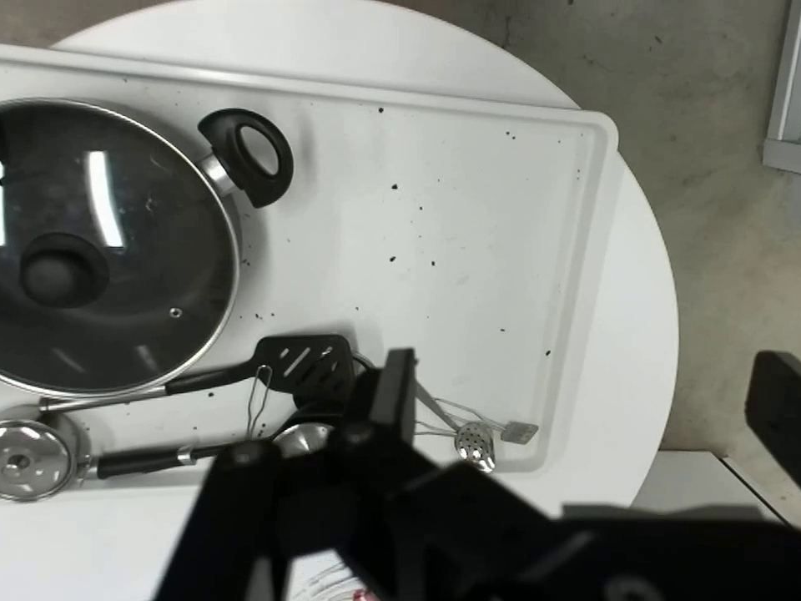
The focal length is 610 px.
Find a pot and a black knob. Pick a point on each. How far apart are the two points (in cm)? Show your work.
Pot: at (87, 243), depth ≈ 56.2 cm
Black knob: at (61, 265), depth ≈ 54.4 cm
Offset in the image plane ≈ 2.5 cm
Depth offset = 56.2 - 54.4 = 1.8 cm
Total distance = √(offset in the image plane² + depth offset²) = √(2.5² + 1.8²) = 3.1 cm
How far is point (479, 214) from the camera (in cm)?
64.9
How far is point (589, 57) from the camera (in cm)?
128.2
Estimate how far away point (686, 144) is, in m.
1.392
